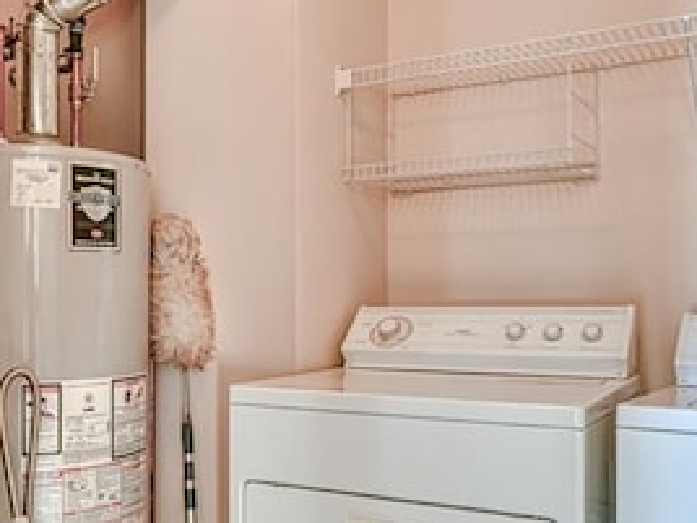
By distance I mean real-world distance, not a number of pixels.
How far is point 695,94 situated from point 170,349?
1515mm

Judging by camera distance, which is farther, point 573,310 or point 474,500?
point 573,310

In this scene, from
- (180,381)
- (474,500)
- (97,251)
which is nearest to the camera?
(474,500)

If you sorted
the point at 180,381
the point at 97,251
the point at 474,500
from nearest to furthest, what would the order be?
the point at 474,500
the point at 97,251
the point at 180,381

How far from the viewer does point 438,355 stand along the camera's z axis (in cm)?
215

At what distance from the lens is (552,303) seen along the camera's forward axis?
237 centimetres

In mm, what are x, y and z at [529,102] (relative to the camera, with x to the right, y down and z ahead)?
(516, -452, 2453)

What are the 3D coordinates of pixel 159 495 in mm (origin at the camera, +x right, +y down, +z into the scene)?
(-542, 672, 2325)

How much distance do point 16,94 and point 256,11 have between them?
706mm

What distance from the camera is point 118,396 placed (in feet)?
6.48

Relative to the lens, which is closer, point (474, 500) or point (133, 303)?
point (474, 500)

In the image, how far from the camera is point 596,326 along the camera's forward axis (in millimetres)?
2059

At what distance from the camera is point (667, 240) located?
225 centimetres

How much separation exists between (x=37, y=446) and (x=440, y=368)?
997 millimetres

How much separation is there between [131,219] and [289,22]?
0.70m

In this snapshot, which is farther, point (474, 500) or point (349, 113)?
point (349, 113)

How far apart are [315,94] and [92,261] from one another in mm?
794

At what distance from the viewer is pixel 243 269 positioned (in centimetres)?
230

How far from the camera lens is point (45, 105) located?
206cm

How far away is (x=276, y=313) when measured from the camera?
2237 mm

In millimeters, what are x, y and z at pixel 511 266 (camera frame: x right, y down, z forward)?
(471, 20, 2456)

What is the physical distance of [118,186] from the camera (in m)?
2.03

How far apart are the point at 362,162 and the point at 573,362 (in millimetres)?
901
